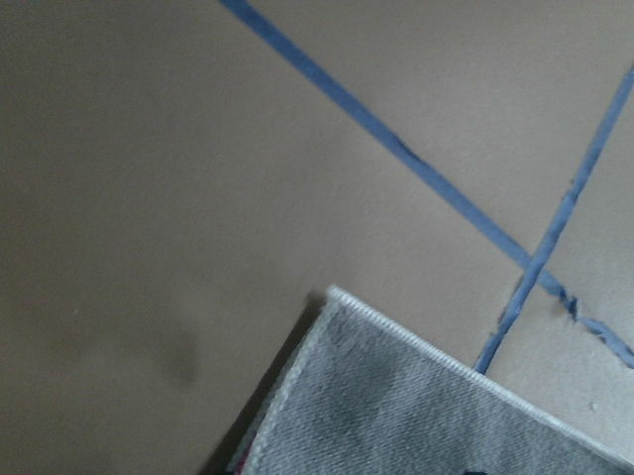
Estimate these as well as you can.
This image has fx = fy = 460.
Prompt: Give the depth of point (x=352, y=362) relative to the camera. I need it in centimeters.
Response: About 22.2 centimeters

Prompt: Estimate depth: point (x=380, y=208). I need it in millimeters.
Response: About 236 millimeters

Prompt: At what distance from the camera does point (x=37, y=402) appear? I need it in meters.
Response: About 0.178 meters

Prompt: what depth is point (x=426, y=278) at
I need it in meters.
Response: About 0.241 meters

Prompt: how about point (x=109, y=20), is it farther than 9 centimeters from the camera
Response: Yes

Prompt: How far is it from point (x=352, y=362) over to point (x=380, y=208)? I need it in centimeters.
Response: About 7.8 centimeters

